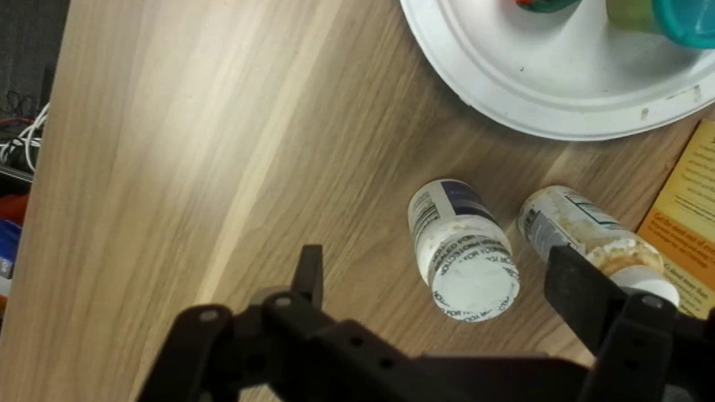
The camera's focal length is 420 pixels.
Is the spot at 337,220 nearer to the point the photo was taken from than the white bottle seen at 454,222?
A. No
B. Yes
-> A.
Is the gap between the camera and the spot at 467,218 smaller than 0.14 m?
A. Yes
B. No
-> B.
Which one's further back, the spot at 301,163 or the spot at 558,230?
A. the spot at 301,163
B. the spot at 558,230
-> A.
